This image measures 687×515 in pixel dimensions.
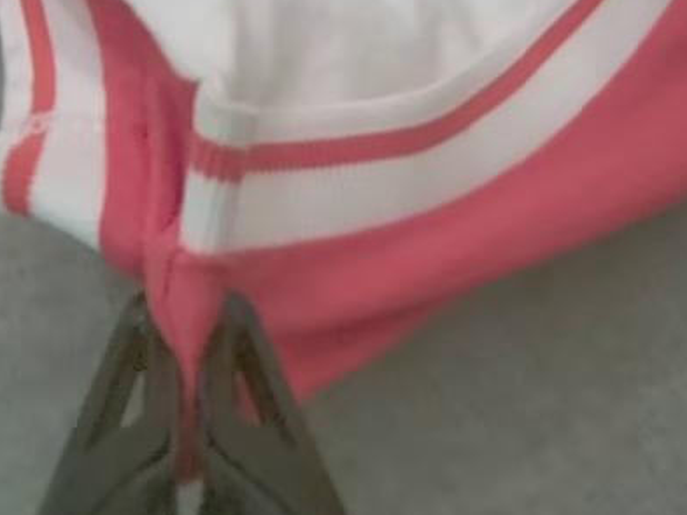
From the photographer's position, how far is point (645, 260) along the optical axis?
0.176 m

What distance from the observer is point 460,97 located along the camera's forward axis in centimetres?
13.9

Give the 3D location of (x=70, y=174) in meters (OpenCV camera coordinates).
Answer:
(-0.036, -0.011, 0.110)

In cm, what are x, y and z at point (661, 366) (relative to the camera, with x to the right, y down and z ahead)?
(5.7, 2.0, 16.7)

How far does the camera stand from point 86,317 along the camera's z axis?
0.441 feet

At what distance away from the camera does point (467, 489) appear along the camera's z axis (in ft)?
0.474

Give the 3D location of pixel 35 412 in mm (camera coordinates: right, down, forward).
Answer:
(-47, 24, 126)

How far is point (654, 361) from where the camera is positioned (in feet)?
0.548

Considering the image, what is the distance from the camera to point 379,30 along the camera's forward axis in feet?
0.440

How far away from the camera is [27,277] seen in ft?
0.440

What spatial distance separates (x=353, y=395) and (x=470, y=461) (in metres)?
0.022

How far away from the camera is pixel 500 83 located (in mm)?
146

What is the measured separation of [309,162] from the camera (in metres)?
0.121

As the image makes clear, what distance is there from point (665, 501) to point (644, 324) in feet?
0.105
